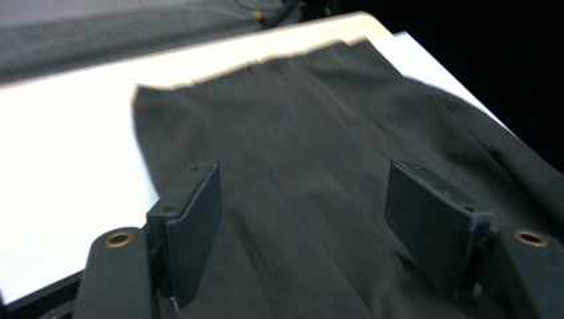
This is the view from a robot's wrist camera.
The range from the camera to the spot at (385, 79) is 389 mm.
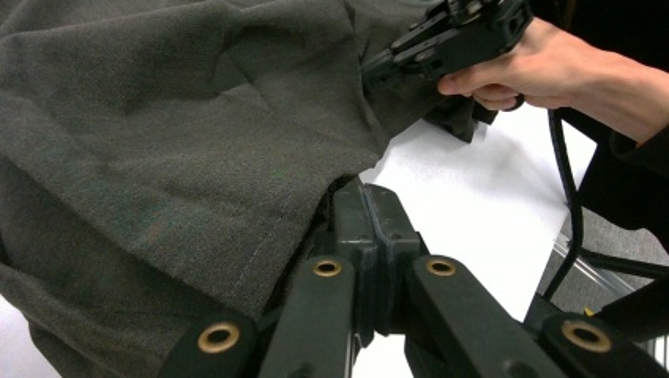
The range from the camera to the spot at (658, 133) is 272 mm.
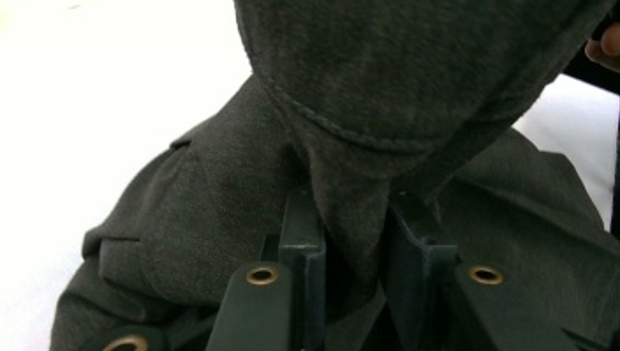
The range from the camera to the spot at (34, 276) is 204 mm.
